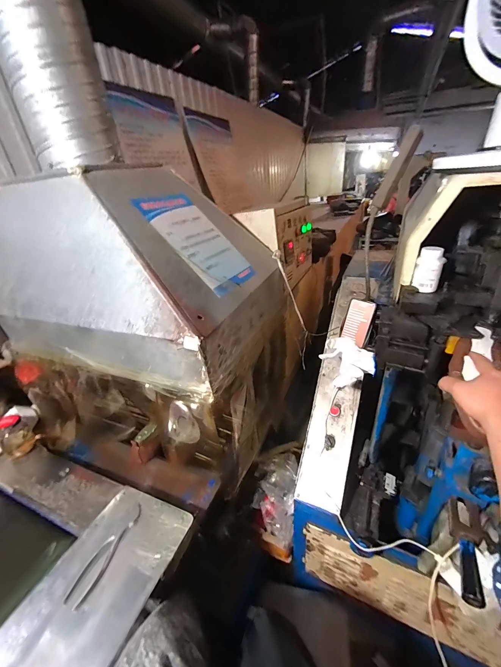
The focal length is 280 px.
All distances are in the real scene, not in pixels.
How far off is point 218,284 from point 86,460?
2.589ft

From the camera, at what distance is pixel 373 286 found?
0.941 m

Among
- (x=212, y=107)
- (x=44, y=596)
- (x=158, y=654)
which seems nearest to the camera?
(x=158, y=654)

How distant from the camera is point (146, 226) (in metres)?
0.607

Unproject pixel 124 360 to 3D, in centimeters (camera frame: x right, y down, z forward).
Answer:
(-29.9, 6.4, 66.2)

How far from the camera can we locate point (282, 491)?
1023 mm

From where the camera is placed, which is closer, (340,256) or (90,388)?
(90,388)

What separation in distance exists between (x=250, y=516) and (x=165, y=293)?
3.367ft

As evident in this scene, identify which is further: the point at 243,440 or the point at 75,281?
the point at 243,440

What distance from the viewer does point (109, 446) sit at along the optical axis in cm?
94.0

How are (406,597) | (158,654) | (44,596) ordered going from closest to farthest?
(158,654) → (44,596) → (406,597)

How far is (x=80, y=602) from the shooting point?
537 millimetres

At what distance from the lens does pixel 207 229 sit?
74.2 centimetres

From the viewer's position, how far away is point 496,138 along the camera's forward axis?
0.530 metres

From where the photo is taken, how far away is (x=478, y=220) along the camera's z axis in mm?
609

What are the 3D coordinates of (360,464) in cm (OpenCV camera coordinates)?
(34.1, 40.5, 85.7)

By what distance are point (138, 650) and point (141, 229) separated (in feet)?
2.442

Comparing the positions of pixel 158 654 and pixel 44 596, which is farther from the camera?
pixel 44 596

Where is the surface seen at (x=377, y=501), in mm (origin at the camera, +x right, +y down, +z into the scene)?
(372, 492, 814)

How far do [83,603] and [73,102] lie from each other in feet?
3.455

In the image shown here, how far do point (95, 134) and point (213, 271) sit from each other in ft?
1.484

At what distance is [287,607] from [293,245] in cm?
133.0

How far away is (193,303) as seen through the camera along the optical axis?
57.2 cm
